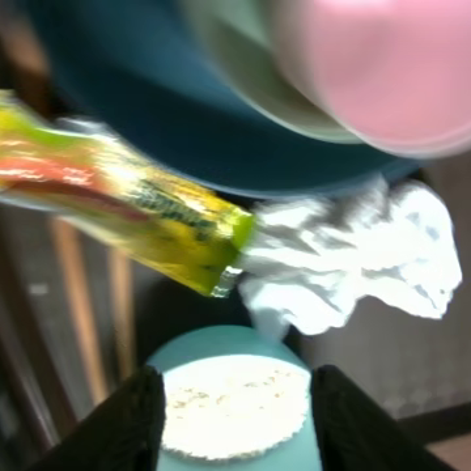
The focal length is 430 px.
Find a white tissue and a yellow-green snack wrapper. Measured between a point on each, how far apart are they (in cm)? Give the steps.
White tissue: at (339, 250), depth: about 20.8 cm
Yellow-green snack wrapper: at (18, 162), depth: about 18.0 cm
Gap across the image: about 14.8 cm
Depth gap = 20.8 - 18.0 = 2.8 cm
Straight-line distance = sqrt(gap across the image^2 + depth gap^2) = sqrt(14.8^2 + 2.8^2) = 15.1 cm
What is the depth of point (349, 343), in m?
0.25
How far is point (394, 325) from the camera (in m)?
0.25
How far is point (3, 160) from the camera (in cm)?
17.9
